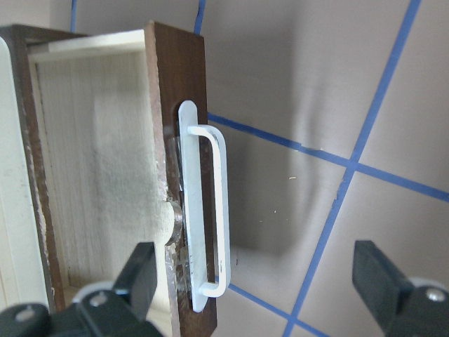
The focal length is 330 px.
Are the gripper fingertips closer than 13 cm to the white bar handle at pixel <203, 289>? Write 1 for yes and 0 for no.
0
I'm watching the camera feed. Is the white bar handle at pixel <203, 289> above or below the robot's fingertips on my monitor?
below
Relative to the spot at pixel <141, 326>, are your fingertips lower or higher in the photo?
higher
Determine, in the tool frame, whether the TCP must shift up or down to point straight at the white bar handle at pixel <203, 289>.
down
